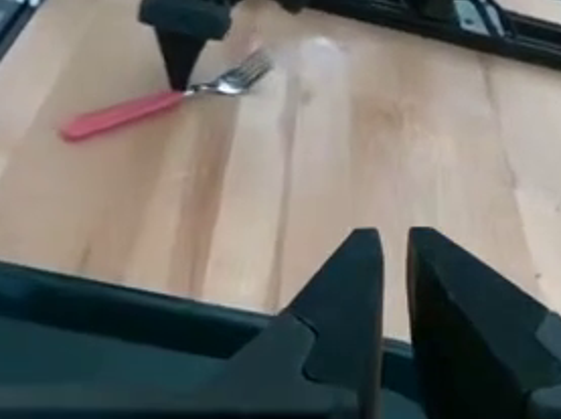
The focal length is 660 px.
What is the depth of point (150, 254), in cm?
39.7
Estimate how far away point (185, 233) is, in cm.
41.5
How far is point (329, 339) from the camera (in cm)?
6.7
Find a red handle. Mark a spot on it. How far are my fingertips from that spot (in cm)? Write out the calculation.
Where the fingertips would meet: pixel (390, 250), depth ≈ 10.9 cm
Red handle: pixel (102, 120), depth ≈ 46.6 cm
Ahead = object depth - fingertip depth = 46.6 - 10.9 = 35.7 cm
Right of the fingertips ≈ -17.1 cm
Down from the fingertips ≈ -3.2 cm
Straight-line distance = √(ahead² + right² + down²) = √(35.7² + (-17.1)² + (-3.2)²) = 39.7 cm
